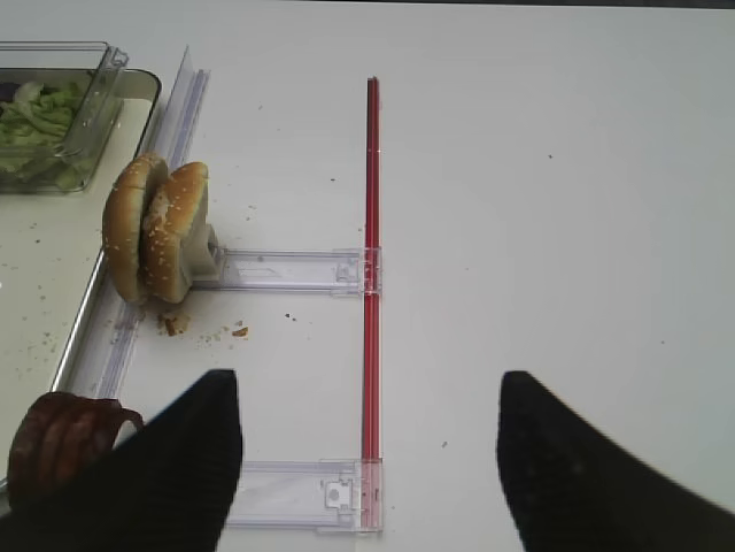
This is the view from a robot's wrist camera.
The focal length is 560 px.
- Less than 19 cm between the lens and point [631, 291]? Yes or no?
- No
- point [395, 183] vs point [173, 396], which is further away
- Point [395, 183]
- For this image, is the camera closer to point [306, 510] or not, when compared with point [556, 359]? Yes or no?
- Yes
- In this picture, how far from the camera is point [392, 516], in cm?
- 31.0 cm
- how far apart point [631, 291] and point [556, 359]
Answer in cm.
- 8.4 cm
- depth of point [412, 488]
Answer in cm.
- 31.9 cm
